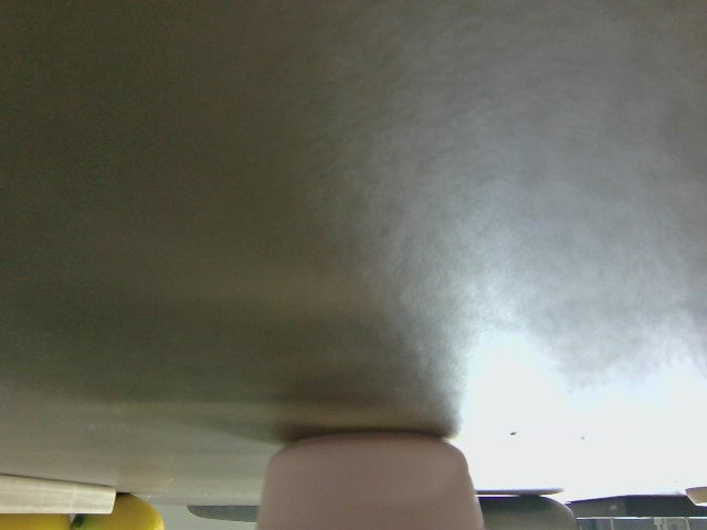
Which of pixel (471, 505) and pixel (419, 151) is the camera farther from? Tell me briefly.
Answer: Looks like pixel (471, 505).
Which is closer to where the photo was taken from, pixel (243, 427) or pixel (526, 328)? Tell me briefly.
Answer: That's pixel (526, 328).
Please tell me the depth of pixel (203, 441) as seen from the camera. Use centimetres. Tell me briefly.
Answer: About 14.9 centimeters from the camera.
What is the direct line distance between pixel (419, 151) and pixel (526, 328) (centimetres)? Tell me briefly.
Answer: 3.7 centimeters
